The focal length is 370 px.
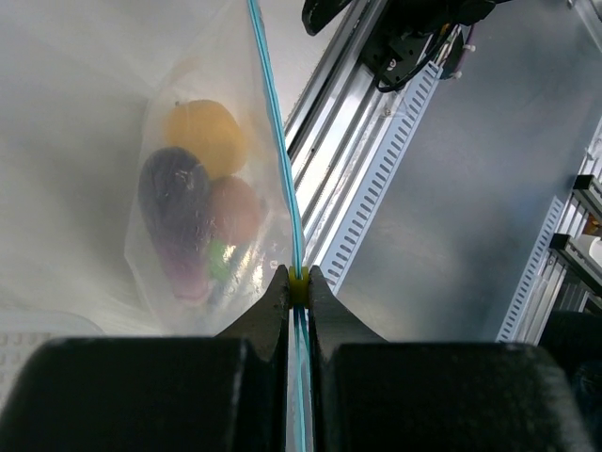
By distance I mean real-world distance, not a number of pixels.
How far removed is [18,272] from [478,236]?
0.561 meters

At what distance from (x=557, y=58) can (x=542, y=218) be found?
0.875 feet

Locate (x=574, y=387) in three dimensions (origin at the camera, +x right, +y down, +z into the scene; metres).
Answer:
(0.620, 0.363, 0.835)

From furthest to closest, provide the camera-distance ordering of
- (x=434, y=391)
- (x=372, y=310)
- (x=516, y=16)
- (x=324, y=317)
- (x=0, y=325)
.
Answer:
(x=516, y=16)
(x=372, y=310)
(x=0, y=325)
(x=324, y=317)
(x=434, y=391)

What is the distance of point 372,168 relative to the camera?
450 millimetres

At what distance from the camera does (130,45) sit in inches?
12.39

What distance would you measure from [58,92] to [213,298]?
0.221m

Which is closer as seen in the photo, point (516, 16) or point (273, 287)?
point (273, 287)

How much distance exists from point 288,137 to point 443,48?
0.262 m

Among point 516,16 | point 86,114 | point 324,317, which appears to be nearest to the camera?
point 324,317

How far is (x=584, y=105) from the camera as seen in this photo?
656 mm

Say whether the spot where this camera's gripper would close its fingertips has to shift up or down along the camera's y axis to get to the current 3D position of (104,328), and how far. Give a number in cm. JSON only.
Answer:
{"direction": "down", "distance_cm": 7.1}

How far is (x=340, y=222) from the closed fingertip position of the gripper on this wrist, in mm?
292

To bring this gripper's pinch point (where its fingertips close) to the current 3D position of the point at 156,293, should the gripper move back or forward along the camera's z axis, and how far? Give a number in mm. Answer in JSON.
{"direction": "forward", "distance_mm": 194}

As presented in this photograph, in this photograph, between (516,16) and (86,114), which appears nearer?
(86,114)

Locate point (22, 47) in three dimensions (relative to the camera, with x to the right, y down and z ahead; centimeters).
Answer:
(-21.7, -14.0, 28.1)

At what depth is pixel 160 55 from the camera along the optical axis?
327 mm

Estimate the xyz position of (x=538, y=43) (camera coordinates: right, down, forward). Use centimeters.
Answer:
(37.2, -29.4, 57.7)

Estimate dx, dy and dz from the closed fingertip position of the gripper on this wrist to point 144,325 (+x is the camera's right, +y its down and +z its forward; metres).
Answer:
(-0.149, 0.073, 0.195)

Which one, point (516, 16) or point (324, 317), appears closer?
point (324, 317)

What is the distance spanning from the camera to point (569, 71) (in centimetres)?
62.4

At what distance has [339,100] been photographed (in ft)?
1.373

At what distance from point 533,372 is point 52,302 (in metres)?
0.363

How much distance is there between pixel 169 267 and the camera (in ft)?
1.128

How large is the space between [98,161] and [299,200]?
198 millimetres

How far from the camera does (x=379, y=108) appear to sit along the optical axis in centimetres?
44.5

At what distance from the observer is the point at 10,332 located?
9.59 inches
